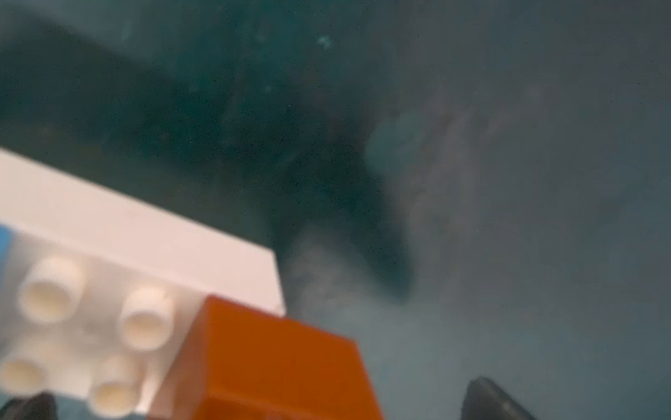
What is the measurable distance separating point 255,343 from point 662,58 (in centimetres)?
10.3

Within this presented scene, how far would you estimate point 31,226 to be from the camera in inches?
2.34

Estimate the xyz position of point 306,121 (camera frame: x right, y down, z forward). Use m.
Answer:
(-0.006, -0.017, 0.087)

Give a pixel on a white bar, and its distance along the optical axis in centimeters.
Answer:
(94, 219), 6.9 centimeters

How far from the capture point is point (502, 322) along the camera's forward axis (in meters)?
0.131

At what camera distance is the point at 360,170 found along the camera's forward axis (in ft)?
0.314

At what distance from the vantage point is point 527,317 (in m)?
0.133

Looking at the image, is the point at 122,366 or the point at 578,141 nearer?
the point at 122,366

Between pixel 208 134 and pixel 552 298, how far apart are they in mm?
104

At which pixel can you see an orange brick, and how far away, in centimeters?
[269, 362], 7.1 centimeters

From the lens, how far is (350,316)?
11.5cm

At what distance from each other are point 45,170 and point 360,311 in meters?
0.082

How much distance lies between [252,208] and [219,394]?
0.132 ft

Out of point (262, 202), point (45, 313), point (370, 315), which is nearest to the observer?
point (45, 313)

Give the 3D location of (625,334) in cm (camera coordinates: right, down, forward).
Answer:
(8.2, 3.3, 14.8)

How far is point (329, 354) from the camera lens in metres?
0.081

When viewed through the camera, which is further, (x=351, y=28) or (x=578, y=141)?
(x=578, y=141)

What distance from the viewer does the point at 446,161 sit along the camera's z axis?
10.1 cm

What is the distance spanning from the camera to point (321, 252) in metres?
0.103
